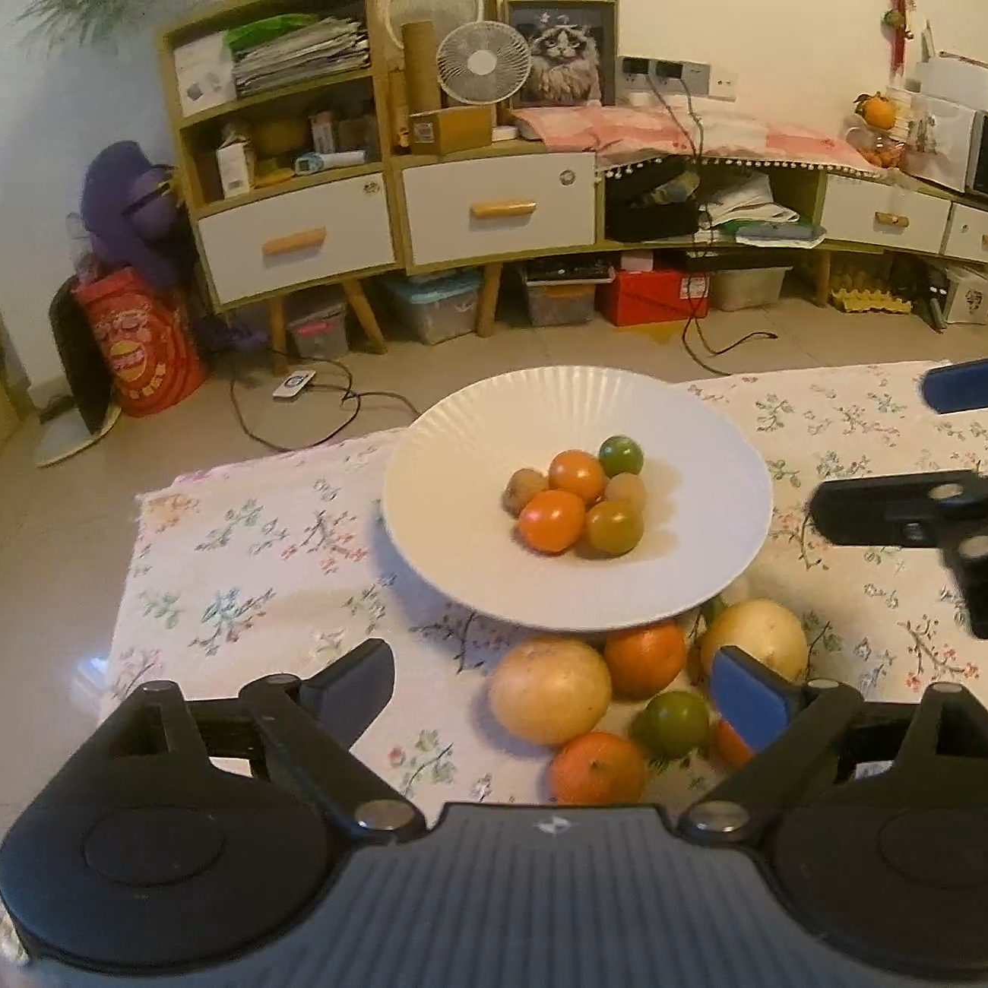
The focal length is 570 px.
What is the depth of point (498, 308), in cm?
119.1
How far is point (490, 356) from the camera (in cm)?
109.3
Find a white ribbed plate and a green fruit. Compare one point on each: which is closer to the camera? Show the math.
White ribbed plate: pixel (454, 461), depth ≈ 32.8 cm
Green fruit: pixel (673, 725), depth ≈ 22.1 cm
Compare the depths: 22.1 < 32.8
Closer to the camera: green fruit
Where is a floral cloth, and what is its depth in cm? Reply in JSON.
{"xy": [264, 568], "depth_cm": 30.1}
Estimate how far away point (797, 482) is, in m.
0.35
